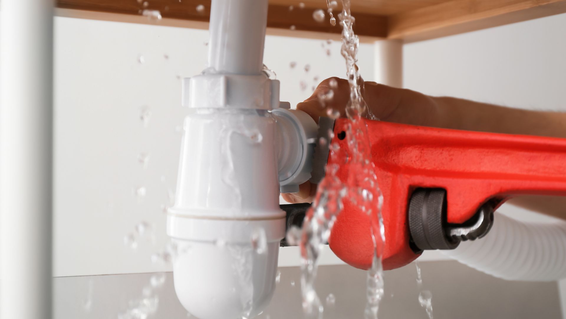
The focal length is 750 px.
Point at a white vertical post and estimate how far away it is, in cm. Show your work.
Pixel: (389, 62)
Endpoints: (388, 40), (390, 86)
Size in the image = sqrt((390 - 388)^2 + (86 - 40)^2) = 46 px
Actual size: about 4.7 cm
Distance = focal length * actual size / size in the image = 750 * 4.7 / 46 = 76.6 cm
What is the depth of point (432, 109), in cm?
66.5
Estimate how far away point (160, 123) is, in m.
0.774
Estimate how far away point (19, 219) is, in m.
0.359
